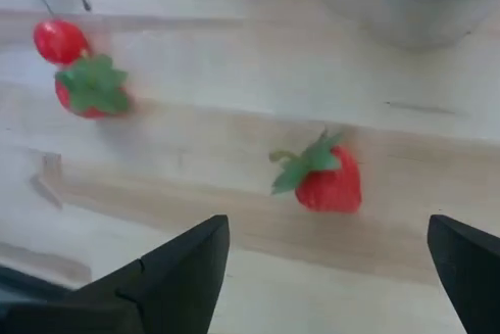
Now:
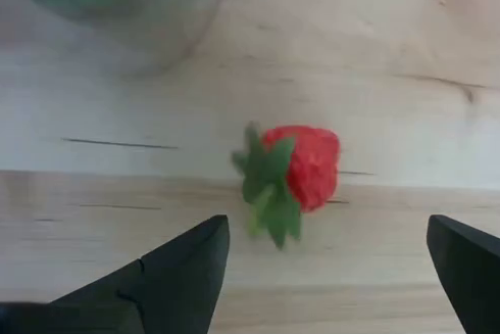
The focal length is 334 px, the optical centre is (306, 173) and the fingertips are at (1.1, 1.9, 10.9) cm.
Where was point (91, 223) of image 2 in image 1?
[391, 169]
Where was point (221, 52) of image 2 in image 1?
out of view
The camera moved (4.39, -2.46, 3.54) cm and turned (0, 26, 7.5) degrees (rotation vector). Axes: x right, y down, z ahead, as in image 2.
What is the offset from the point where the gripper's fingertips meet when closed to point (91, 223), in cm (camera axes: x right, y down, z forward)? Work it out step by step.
Same point in image 1: (391, 169)
Lens distortion: small
Corrected for the turn = (391, 169) rotated by (0, -26, -7.5) degrees = (236, 168)
Shift in x = 236 - 91 = 145 px
Pixels from centre = 236 - 306 = -70 px
Depth = (focal length × move right - pixels from centre × move ahead) / shift = (334 × 4.39 - (-70) × 3.54) / 145 = (1466.26 - (-247.8)) / 145 = 1714.06 / 145 = 11.8 cm
Right of the camera = (x - centre x) × depth / focal length = (91 - 306) × 11.8 / 334 = -7.6 cm
Down from the camera = (y - centre y) × depth / focal length = (223 - 173) × 11.8 / 334 = 1.8 cm
Offset = (right, down, depth) - fingertips = (-7.6, 1.8, 11.8) - (1.1, 1.9, 10.9) = (-8.7, -0.1, 0.9) cm
Between the fingers? no
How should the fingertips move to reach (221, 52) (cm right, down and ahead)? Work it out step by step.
Same point in image 1: out of view, so can't triangulate
Depth ≈ 12.1 cm
Right of the camera = (x - centre x) × depth / focal length = (221 - 306) × 12.1 / 334 = -3.1 cm
Down from the camera = (y - centre y) × depth / focal length = (52 - 173) × 12.1 / 334 = -4.4 cm
Offset = (right, down, depth) - fingertips = (-3.1, -4.4, 12.1) - (1.1, 1.9, 10.9) = (-4.2, -6.3, 1.2) cm
Between the fingers? no
